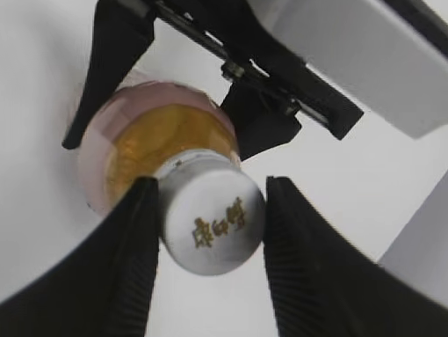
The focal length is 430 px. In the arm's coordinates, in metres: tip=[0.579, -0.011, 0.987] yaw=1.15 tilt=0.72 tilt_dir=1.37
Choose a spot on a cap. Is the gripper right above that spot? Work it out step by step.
Cap: pixel (213, 223)
Where the gripper would land: (213, 213)
Gap right in the picture ≈ -0.003 m
Gap up in the picture ≈ -0.001 m
Picture right, in the arm's axes = (cos(yaw), sin(yaw)) = (cos(1.15), sin(1.15)) = (0.408, 0.913)
Picture up, in the arm's axes = (-sin(yaw), cos(yaw)) = (-0.913, 0.408)
Move = gap right * picture right + gap up * picture up = -0.003 * (0.408, 0.913) + (-0.001) * (-0.913, 0.408) = (0.000, -0.003) m
New position = tip + move = (0.579, -0.011) + (0.000, -0.003) = (0.579, -0.014) m
Distance to move = sqrt(0.000^2 + (-0.003)^2) = 0.003 m
Lined up (within 0.02 m)? 0.003 < 0.02, so yes
